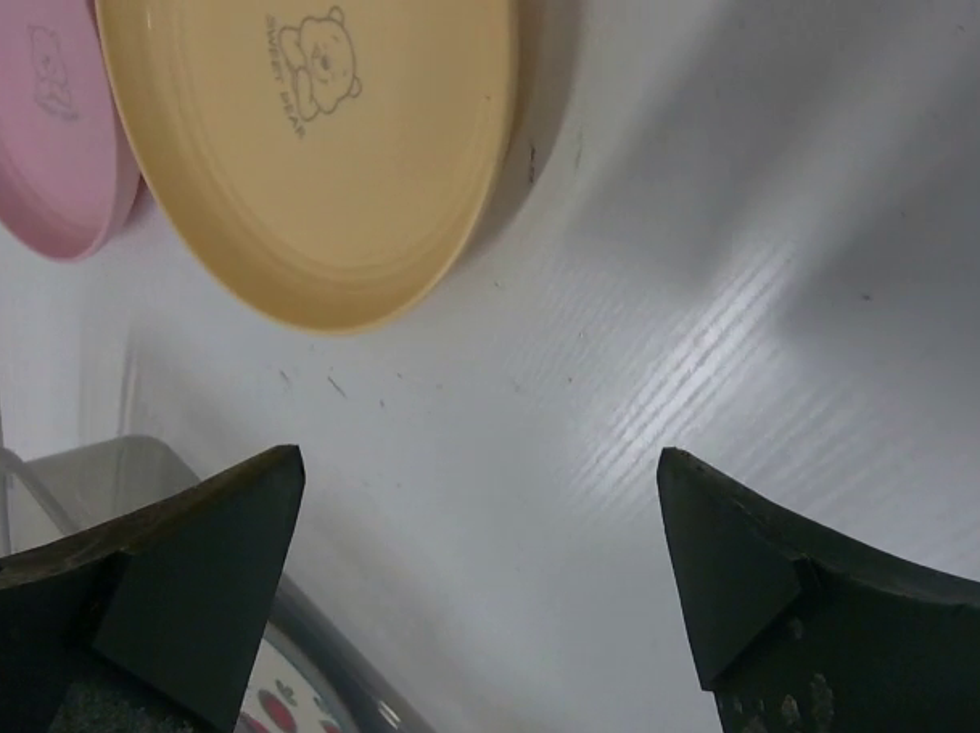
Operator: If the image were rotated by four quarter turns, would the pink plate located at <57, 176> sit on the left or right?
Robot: Left
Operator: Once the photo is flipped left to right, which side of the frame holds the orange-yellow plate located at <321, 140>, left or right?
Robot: Right
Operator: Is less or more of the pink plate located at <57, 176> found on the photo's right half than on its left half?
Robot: Less
